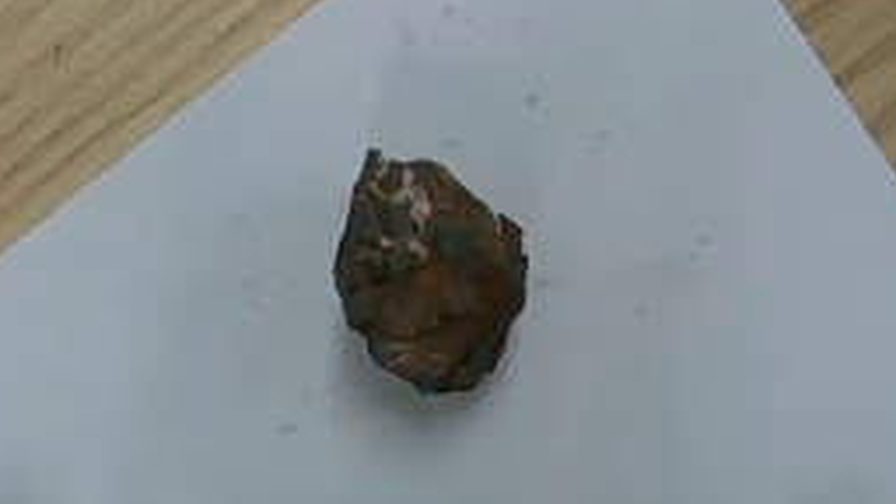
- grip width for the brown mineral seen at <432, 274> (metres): 0.021
